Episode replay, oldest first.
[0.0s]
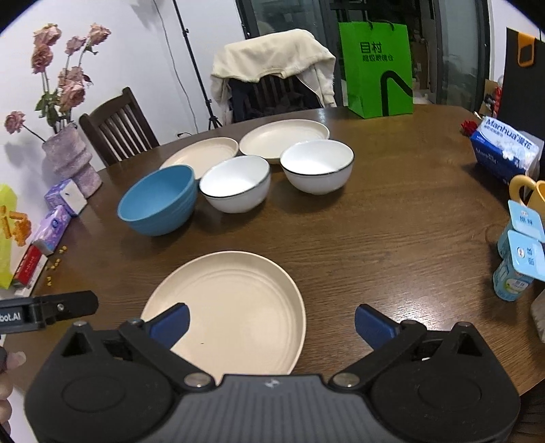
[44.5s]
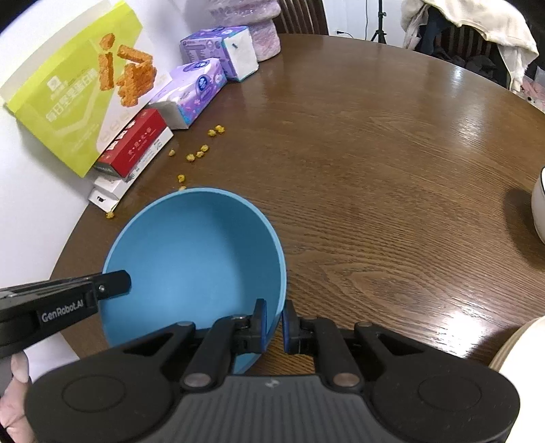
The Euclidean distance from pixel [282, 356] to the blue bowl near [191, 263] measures 11 cm.
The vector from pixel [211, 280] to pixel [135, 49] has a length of 35 cm.
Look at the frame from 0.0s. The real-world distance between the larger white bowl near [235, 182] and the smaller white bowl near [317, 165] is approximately 15 cm.
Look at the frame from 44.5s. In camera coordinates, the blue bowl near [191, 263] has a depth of 21 cm.
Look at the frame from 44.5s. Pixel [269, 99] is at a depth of 36 cm.
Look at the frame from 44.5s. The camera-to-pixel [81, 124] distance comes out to 24 cm.
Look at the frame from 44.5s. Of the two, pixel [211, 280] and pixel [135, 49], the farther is pixel [135, 49].
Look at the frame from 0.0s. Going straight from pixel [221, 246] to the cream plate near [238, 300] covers 11 cm.
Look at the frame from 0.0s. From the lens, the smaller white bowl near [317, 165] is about 43 cm away.
